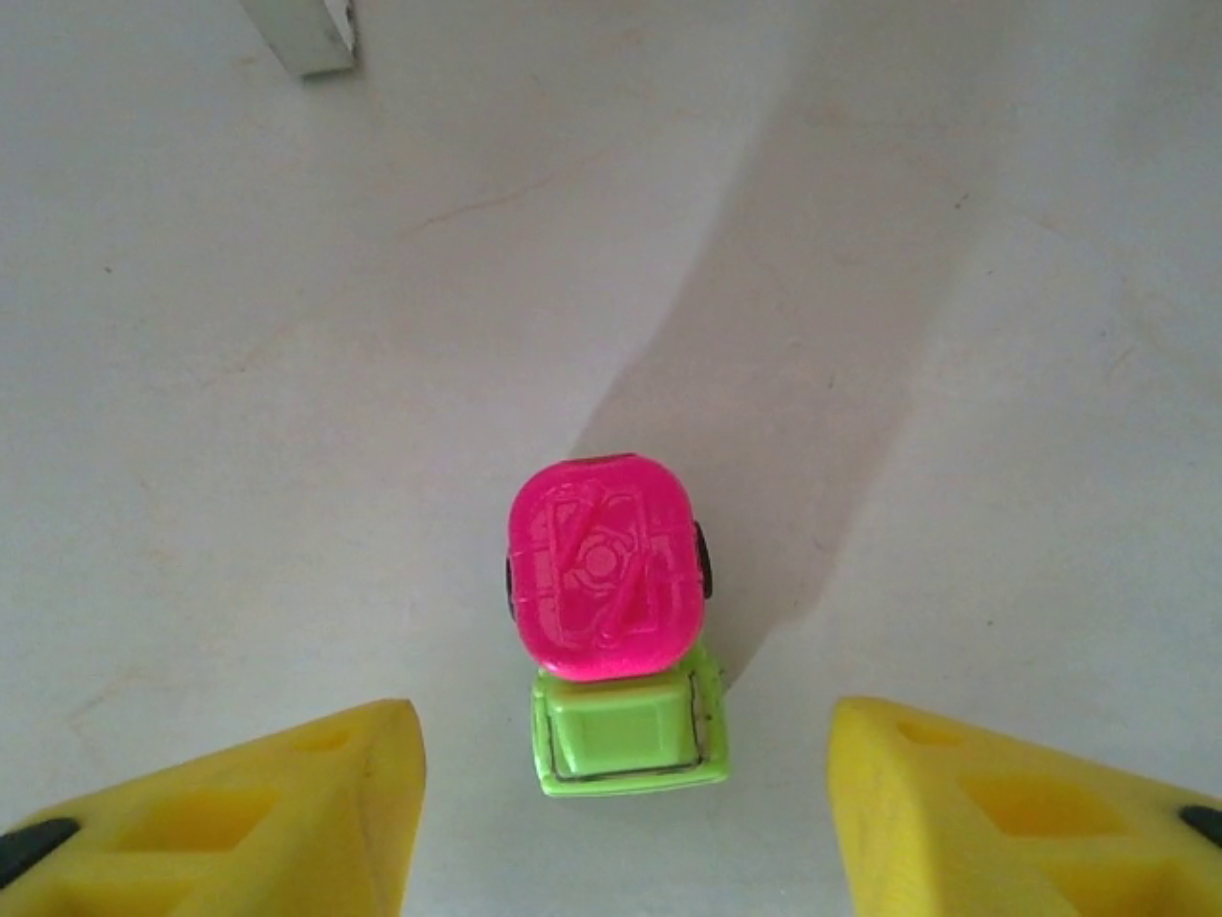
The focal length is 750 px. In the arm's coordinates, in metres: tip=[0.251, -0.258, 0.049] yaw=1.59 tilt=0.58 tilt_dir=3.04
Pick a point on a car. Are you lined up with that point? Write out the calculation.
Car: pixel (608, 612)
Going straight down, the gripper lands at: (622, 729)
Error right in the image ~ -0.002 m
Error up in the image ~ 0.016 m
Image right, in the arm's axes = (cos(yaw), sin(yaw)) = (cos(1.59), sin(1.59)) = (-0.019, 1.000)
Image up, in the arm's axes = (-sin(yaw), cos(yaw)) = (-1.000, -0.019)
Move = error right * image right + error up * image up = -0.002 * (-0.019, 1.000) + 0.016 * (-1.000, -0.019) = (-0.016, -0.002) m
Target = tip + move = (0.251, -0.258) + (-0.016, -0.002) = (0.235, -0.260) m
Distance to move = sqrt((-0.016)**2 + (-0.002)**2) = 0.016 m
Lined up (within 0.02 m)? 0.016 < 0.02, so yes
